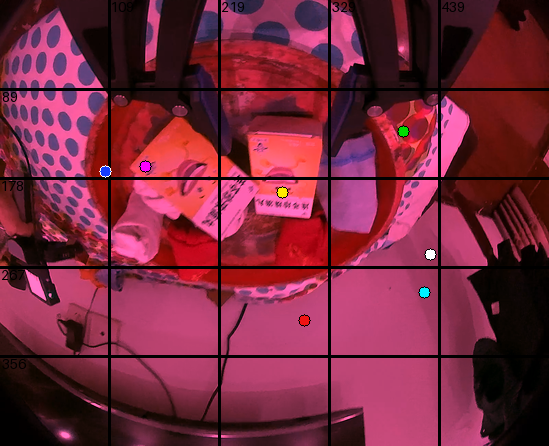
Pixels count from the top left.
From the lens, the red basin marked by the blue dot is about 6.3 inches away.
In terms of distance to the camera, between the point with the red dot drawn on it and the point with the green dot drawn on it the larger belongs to the point with the red dot drawn on it.
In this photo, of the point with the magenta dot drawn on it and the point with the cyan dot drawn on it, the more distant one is the point with the cyan dot drawn on it.
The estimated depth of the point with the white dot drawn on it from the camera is 28.6 inches.
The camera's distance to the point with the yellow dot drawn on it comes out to 6.8 inches.
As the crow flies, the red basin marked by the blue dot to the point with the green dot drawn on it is 11.7 inches.
